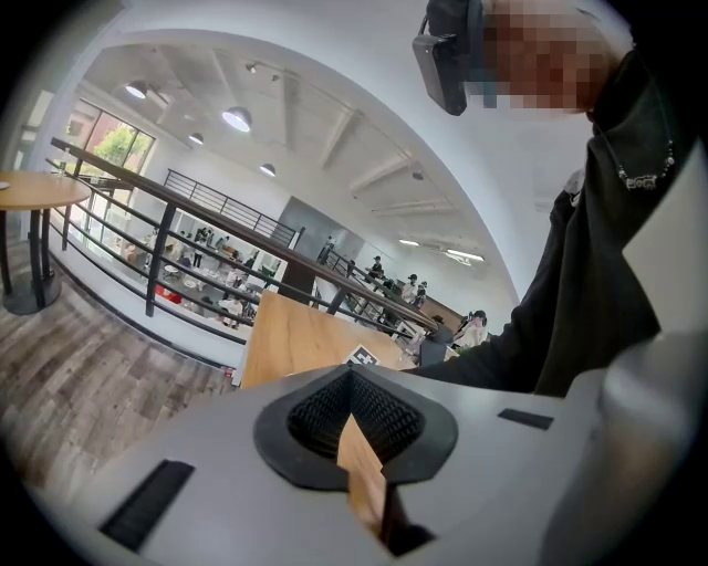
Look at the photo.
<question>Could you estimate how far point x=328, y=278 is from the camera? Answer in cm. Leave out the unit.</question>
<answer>94.8</answer>
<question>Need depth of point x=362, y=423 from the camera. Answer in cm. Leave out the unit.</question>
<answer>9.2</answer>
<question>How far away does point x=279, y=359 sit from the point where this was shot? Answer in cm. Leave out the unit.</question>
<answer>49.3</answer>
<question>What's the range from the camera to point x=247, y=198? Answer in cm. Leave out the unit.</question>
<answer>351.9</answer>
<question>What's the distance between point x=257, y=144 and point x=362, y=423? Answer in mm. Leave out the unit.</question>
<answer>4954</answer>
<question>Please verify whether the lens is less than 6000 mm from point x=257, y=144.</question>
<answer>Yes.</answer>
